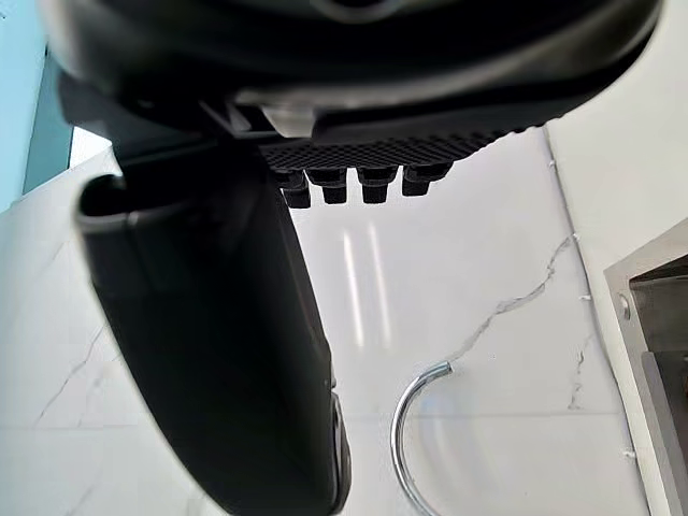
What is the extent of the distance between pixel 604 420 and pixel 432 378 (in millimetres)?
235

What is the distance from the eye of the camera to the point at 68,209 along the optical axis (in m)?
1.150

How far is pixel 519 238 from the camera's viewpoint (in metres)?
0.537

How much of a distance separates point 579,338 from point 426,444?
0.942 feet

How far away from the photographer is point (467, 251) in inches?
22.35

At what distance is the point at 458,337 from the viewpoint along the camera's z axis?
545mm

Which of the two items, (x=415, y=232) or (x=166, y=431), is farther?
(x=415, y=232)

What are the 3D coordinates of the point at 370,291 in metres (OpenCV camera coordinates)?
(0.037, 0.053, 0.625)

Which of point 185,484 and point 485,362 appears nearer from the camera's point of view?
point 485,362

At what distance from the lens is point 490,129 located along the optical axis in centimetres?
6.1

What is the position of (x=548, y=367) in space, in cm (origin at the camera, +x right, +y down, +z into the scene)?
(29.4, 15.3, 48.6)

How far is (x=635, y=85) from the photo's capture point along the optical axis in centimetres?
27.5

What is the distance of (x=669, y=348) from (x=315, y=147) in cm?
40.7

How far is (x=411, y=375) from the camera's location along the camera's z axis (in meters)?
0.560

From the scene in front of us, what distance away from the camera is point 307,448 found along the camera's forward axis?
64 millimetres

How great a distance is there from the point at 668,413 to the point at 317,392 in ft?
1.316

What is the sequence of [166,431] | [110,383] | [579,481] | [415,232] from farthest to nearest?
[110,383]
[415,232]
[579,481]
[166,431]

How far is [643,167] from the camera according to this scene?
0.284 metres

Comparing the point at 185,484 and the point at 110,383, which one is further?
the point at 110,383

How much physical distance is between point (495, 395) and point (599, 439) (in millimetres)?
138

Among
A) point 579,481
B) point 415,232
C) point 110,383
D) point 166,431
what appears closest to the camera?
point 166,431

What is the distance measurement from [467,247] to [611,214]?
0.223 meters

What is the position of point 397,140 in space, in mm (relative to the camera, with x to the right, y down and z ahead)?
(9, -25, 66)
